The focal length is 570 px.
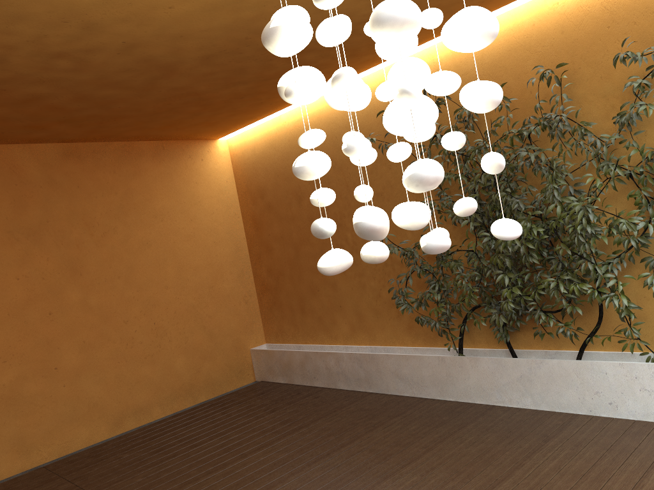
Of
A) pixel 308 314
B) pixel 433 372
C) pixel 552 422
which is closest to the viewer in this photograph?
pixel 552 422

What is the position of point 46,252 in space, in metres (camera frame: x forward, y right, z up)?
(5.48, -2.71, -0.07)

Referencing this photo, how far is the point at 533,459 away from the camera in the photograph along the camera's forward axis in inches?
137

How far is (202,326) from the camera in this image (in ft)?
21.4

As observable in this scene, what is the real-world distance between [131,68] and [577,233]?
10.5 feet

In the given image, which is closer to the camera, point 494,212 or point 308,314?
point 494,212

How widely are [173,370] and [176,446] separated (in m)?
1.35

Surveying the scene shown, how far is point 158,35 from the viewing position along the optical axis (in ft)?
11.4

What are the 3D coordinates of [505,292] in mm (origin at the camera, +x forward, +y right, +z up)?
(3988, 1257, -335)

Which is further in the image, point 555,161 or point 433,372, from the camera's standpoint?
point 433,372

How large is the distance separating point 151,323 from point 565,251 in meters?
4.21

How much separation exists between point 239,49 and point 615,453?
356 cm

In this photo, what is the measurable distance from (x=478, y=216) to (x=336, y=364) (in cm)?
234

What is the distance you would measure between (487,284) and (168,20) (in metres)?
2.97

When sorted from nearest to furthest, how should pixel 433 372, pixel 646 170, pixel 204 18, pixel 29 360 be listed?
pixel 204 18, pixel 646 170, pixel 433 372, pixel 29 360

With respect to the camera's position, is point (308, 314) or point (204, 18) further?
point (308, 314)

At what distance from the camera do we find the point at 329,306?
615 cm

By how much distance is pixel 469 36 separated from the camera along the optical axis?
5.01 feet

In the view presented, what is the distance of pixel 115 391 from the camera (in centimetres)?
577

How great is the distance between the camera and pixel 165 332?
6210 mm

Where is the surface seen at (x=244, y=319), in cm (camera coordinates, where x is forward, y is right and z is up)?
(692, -101, -92)

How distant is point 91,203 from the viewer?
5823 mm

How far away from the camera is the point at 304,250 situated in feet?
20.7
